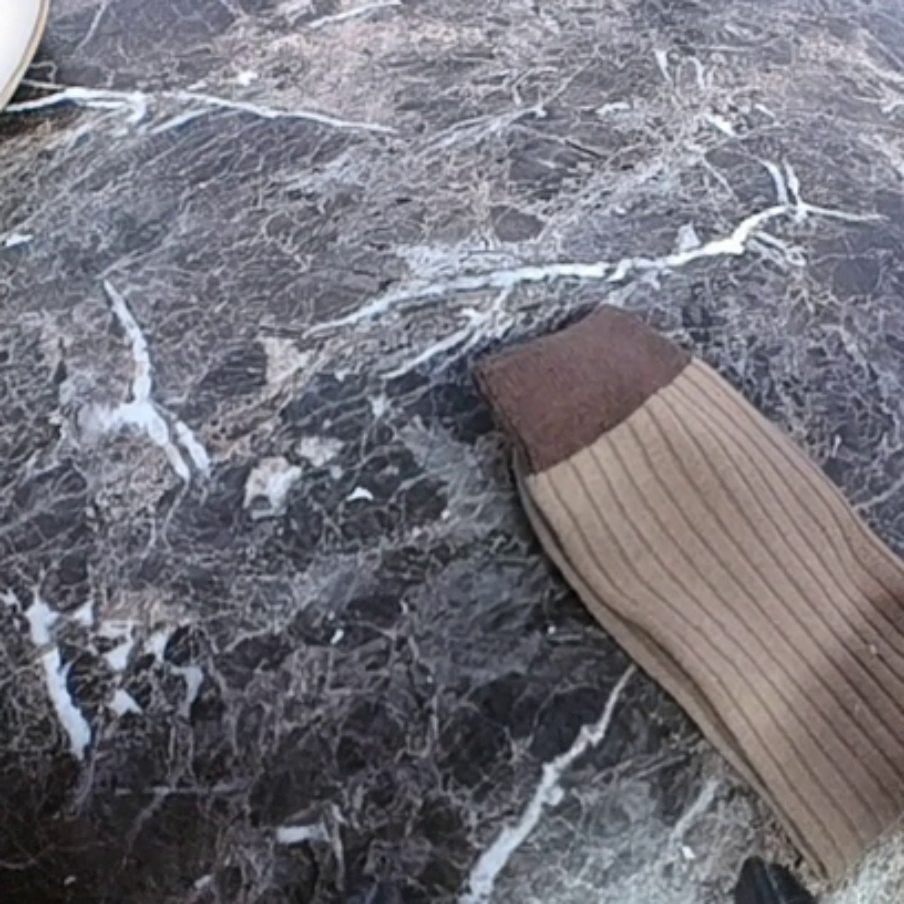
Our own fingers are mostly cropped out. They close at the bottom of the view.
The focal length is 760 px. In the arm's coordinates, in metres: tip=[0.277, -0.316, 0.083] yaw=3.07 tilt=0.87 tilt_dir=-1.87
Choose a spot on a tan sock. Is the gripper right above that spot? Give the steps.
Tan sock: at (707, 543)
Where the gripper would land: (479, 871)
Error right in the image ≈ 0.055 m
Error up in the image ≈ 0.079 m
Image right, in the arm's axes = (cos(yaw), sin(yaw)) = (cos(3.07), sin(3.07)) = (-0.997, 0.072)
Image up, in the arm's axes = (-sin(yaw), cos(yaw)) = (-0.072, -0.997)
Move = error right × image right + error up × image up = 0.055 × (-0.997, 0.072) + 0.079 × (-0.072, -0.997) = (-0.061, -0.075) m
Target = tip + move = (0.277, -0.316) + (-0.061, -0.075) = (0.216, -0.391) m
Length of the move = √((-0.061)² + (-0.075)²) = 0.097 m
Lined up (within 0.02 m)? 0.097 ≥ 0.02, so no
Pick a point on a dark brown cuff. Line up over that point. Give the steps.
Dark brown cuff: at (563, 388)
Where the gripper would land: (479, 871)
Error right in the image ≈ 0.017 m
Error up in the image ≈ 0.116 m
Image right, in the arm's axes = (cos(yaw), sin(yaw)) = (cos(3.07), sin(3.07)) = (-0.997, 0.072)
Image up, in the arm's axes = (-sin(yaw), cos(yaw)) = (-0.072, -0.997)
Move = error right × image right + error up × image up = 0.017 × (-0.997, 0.072) + 0.116 × (-0.072, -0.997) = (-0.025, -0.114) m
Target = tip + move = (0.277, -0.316) + (-0.025, -0.114) = (0.252, -0.430) m
Length of the move = √((-0.025)² + (-0.114)²) = 0.117 m
Lined up already (within 0.02 m)? 0.117 ≥ 0.02, so no
